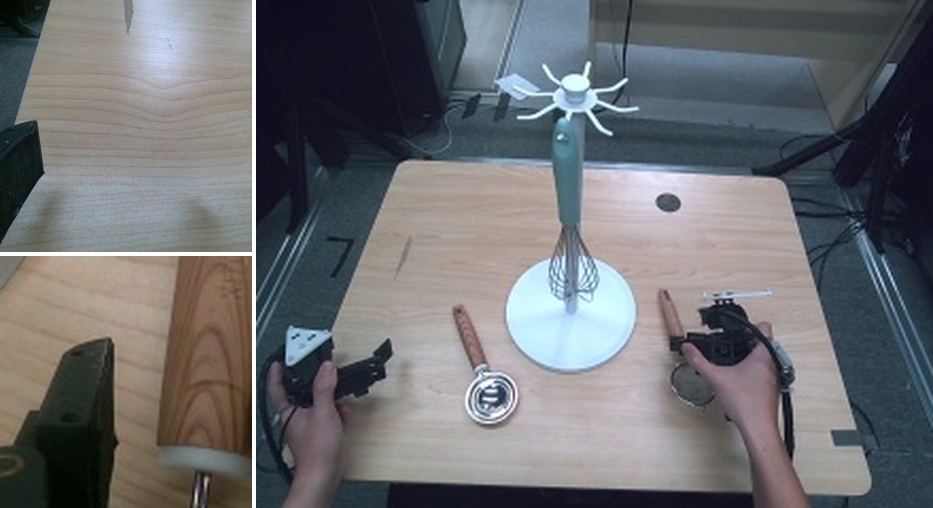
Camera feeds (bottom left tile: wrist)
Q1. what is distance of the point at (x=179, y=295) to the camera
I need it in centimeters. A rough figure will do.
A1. ~12 cm

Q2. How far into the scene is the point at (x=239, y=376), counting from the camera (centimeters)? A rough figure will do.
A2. ~11 cm

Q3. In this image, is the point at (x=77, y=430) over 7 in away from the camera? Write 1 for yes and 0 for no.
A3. 0

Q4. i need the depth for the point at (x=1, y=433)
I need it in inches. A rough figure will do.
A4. ~6 in

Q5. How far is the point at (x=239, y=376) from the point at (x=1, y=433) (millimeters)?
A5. ~75 mm

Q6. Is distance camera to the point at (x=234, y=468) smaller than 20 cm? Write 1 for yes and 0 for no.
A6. 1

